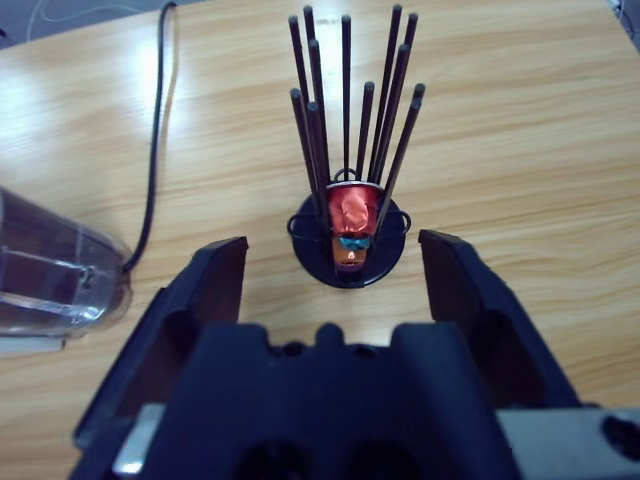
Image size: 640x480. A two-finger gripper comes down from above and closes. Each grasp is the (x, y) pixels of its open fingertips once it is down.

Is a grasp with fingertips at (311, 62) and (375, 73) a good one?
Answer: No

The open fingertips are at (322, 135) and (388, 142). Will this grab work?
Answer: No

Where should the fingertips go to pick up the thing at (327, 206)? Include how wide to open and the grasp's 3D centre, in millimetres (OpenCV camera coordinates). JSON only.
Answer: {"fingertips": [[275, 135], [436, 155]], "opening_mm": 74, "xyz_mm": [12, -50, 136]}

